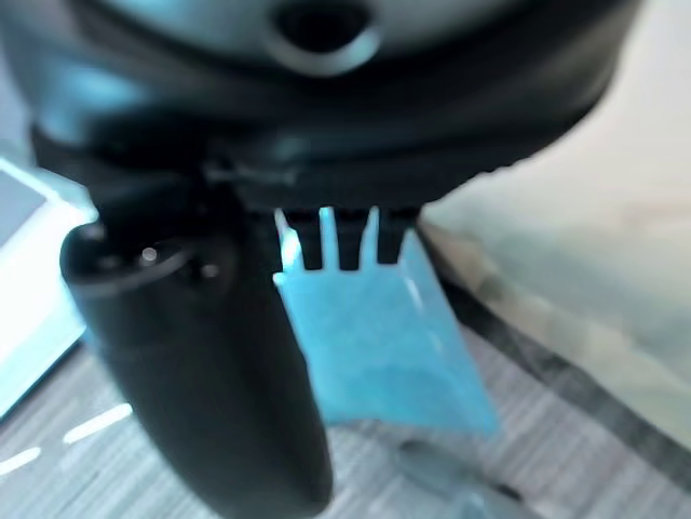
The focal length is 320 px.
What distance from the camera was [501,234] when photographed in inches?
11.96

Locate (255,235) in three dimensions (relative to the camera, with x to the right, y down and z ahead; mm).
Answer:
(-21, -8, 77)

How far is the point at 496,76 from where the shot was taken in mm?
45

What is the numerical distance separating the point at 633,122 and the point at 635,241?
73 millimetres

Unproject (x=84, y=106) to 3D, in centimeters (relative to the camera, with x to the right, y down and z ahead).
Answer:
(-3.9, -2.4, 4.8)

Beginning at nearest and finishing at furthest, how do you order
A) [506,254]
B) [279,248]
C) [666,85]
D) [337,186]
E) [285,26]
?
[285,26]
[337,186]
[279,248]
[666,85]
[506,254]

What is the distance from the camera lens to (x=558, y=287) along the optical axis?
0.312 meters

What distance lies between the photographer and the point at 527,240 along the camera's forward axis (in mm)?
286

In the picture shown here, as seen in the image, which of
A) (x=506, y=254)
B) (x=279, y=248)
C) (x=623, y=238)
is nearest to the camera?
(x=279, y=248)

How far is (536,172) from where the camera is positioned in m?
0.225

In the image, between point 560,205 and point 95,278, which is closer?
point 95,278

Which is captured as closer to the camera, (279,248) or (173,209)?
(173,209)

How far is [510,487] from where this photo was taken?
468mm

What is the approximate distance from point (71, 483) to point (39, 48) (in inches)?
41.40

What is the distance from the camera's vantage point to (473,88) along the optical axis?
0.152 ft

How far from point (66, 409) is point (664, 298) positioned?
1.151m

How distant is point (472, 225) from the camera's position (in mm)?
327

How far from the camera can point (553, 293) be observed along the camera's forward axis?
1.080ft

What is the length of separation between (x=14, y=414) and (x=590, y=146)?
1.329m

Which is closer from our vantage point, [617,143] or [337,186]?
[337,186]

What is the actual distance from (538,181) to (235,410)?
240 mm

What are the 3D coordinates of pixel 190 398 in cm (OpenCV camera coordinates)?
(-3.4, 2.8, 7.1)

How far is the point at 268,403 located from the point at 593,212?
233 millimetres
